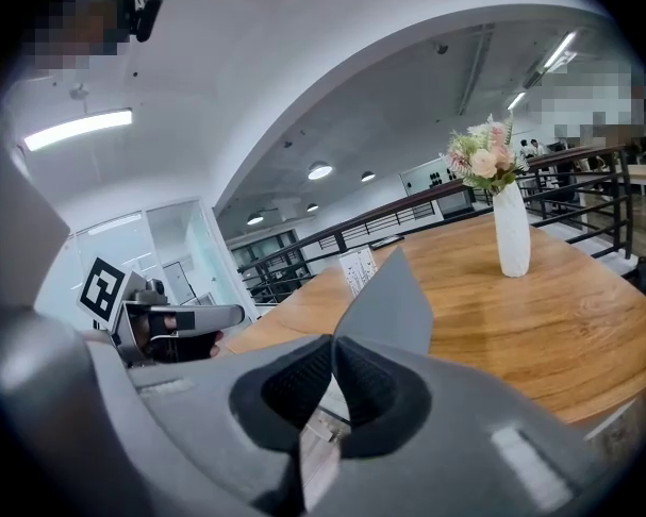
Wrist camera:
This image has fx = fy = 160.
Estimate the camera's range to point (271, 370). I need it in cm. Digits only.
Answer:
6.3
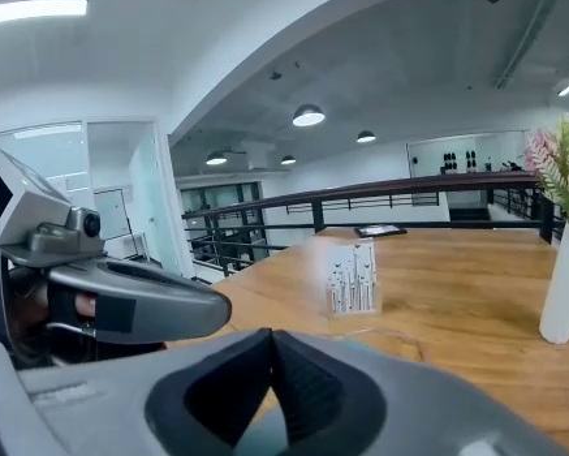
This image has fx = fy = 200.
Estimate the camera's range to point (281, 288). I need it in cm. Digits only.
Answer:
50.3
